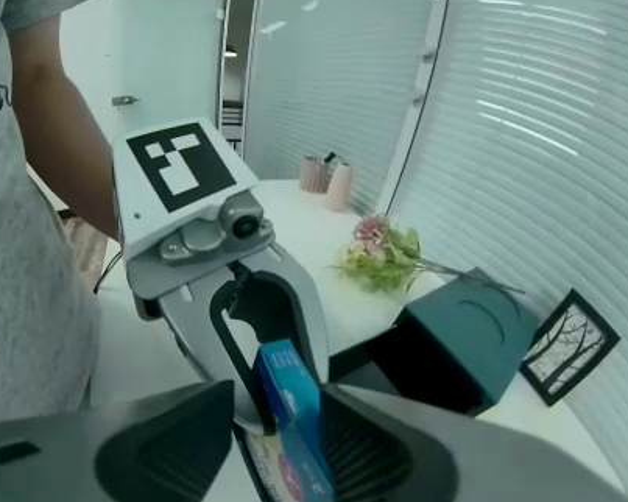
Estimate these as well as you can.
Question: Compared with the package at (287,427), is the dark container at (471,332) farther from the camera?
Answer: yes

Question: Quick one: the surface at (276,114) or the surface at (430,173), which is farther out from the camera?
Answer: the surface at (276,114)

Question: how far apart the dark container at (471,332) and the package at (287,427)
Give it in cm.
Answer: 27.1 centimeters

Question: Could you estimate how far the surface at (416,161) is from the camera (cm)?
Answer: 52.4 centimeters

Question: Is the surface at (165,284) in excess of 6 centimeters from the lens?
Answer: yes

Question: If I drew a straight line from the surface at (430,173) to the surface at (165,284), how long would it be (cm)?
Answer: 55.5 centimeters

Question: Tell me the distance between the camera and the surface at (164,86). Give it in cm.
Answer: 149.0 centimeters

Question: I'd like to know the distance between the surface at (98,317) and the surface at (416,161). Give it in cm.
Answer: 66.9 centimeters

